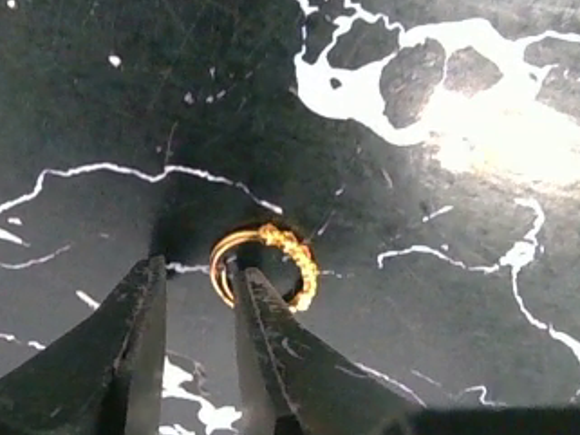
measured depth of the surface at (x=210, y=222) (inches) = 5.8
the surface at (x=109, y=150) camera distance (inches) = 5.5
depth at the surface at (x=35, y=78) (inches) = 5.2
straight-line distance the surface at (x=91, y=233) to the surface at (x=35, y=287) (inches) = 0.8
